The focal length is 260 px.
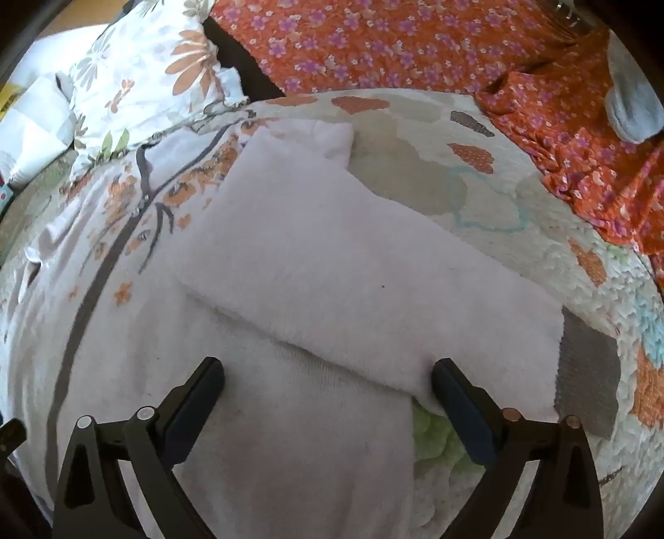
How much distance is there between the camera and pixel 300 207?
157 mm

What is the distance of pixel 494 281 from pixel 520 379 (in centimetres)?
6.5

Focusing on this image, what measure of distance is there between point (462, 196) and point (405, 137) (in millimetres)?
108

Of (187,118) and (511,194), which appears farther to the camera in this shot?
(187,118)

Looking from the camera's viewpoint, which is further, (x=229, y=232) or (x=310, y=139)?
(x=310, y=139)

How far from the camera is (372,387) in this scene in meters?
0.105

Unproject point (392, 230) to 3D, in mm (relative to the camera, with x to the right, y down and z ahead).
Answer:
(40, -35, 156)

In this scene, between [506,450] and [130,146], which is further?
[130,146]

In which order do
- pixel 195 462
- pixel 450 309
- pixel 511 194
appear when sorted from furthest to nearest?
pixel 511 194
pixel 450 309
pixel 195 462

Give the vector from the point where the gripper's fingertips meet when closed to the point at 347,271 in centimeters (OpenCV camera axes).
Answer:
(0.9, -4.4, 0.3)

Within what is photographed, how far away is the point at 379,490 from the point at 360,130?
311mm

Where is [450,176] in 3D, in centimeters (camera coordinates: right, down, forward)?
(11.6, -10.3, 20.7)

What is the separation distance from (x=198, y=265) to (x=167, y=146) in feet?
0.788

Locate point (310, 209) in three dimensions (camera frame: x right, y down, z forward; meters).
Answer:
(-0.011, -0.048, 0.157)

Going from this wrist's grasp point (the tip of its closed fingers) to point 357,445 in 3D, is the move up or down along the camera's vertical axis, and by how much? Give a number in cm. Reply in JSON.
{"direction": "down", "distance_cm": 3.0}

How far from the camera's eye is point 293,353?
11.4 centimetres

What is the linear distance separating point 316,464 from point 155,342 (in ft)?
0.346

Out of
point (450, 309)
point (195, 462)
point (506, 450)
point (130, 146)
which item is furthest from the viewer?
point (130, 146)

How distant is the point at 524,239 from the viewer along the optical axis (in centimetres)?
16.4

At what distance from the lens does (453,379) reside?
0.087 m

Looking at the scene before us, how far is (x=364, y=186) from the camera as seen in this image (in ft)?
0.594

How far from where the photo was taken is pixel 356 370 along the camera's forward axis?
0.107m

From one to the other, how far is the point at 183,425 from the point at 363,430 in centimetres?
7.1

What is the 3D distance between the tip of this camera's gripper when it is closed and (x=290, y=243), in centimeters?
6.5

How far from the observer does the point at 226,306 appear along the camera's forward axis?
0.121 meters

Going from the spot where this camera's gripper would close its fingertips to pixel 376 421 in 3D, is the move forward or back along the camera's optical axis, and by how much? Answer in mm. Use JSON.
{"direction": "back", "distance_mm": 32}

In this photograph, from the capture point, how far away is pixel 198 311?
0.128 metres
